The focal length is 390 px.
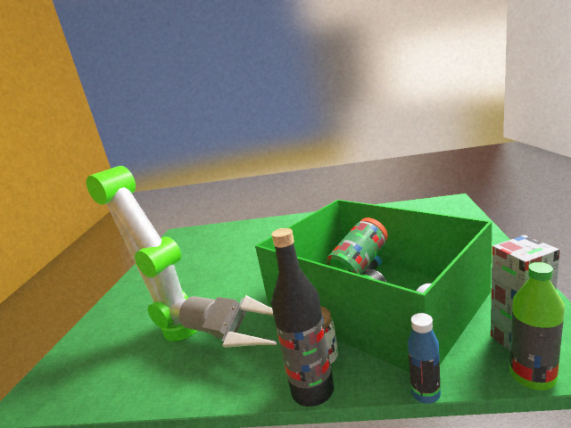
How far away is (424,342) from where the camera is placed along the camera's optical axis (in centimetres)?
56.0

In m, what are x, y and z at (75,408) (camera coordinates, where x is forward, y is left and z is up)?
(0.738, 0.387, -0.361)

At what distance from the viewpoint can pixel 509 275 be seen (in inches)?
24.07

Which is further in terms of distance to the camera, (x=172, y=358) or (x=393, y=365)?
(x=172, y=358)

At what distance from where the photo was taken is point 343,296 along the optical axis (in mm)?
711

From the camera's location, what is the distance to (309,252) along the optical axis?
0.98 metres

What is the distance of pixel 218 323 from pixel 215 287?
1.022 ft

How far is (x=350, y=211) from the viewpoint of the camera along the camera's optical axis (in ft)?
3.35

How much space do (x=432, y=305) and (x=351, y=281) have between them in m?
0.14

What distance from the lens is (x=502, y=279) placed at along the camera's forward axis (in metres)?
0.63

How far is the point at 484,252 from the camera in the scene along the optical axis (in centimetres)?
75.5

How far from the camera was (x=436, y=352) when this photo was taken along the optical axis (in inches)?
22.30

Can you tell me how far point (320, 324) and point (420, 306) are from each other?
0.16m

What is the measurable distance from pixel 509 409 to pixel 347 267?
36.0 cm

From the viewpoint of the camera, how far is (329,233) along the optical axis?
1.03 m

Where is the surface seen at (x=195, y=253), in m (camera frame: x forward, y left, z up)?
(1.297, 0.295, -0.133)

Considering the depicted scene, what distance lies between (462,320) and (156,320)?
0.64 metres

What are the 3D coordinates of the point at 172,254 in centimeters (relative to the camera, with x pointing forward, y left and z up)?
(82.9, 23.7, -8.6)

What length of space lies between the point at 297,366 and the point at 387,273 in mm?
437
